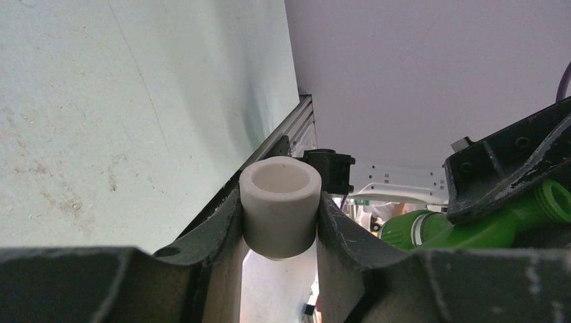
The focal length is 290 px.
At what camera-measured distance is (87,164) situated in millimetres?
236

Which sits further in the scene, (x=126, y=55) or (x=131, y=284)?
(x=126, y=55)

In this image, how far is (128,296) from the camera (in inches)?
1.53

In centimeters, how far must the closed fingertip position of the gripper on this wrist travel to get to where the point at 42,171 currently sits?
18.4

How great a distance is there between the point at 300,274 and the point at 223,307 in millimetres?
715

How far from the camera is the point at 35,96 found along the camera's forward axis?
201 millimetres

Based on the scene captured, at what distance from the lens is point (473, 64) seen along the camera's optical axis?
2.019ft

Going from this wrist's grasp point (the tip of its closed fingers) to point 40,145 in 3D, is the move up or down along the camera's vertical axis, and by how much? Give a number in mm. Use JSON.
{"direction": "up", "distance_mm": 30}

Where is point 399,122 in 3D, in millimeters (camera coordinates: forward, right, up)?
(735, 285, 102)

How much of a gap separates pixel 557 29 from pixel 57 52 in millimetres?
775

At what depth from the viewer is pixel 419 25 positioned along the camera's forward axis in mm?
612

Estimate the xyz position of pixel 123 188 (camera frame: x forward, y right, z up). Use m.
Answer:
(0.269, -0.153, -0.025)

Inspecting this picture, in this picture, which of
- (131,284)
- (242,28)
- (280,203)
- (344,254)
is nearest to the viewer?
(131,284)

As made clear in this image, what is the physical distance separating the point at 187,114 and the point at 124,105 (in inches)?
3.40

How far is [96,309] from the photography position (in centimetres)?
3.2

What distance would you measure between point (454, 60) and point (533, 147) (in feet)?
1.85

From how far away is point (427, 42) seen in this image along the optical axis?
2.041 feet

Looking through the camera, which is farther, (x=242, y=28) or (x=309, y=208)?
(x=242, y=28)

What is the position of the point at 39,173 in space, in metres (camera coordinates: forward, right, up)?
(0.205, -0.178, -0.008)

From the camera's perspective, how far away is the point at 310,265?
833 millimetres

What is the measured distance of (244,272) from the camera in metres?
0.48

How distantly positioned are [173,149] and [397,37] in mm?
551

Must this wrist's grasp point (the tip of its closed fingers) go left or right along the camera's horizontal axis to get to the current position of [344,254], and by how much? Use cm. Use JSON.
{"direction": "right", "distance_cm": 1.7}

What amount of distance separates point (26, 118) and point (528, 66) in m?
0.79

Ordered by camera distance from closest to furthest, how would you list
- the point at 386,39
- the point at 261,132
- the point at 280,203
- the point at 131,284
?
the point at 131,284
the point at 280,203
the point at 261,132
the point at 386,39

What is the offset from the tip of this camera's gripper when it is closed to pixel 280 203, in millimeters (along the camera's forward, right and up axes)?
(-43, 0, 3)
